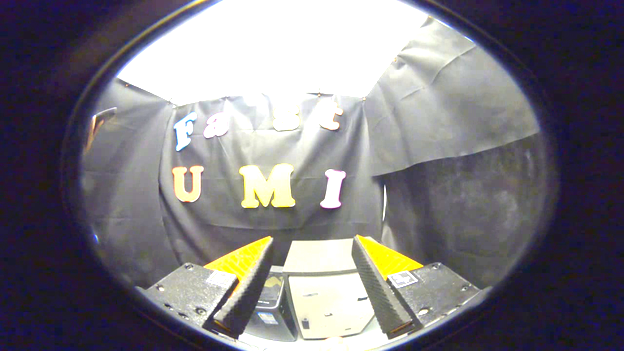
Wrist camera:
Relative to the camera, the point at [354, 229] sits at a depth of 1.036m.
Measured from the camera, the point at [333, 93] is 1.133m away.
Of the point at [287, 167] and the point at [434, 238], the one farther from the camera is the point at [287, 167].
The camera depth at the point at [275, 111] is 1.041m.
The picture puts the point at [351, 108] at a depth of 1.114m.
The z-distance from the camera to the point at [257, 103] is 1.035m.
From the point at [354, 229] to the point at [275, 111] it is 1.135m.
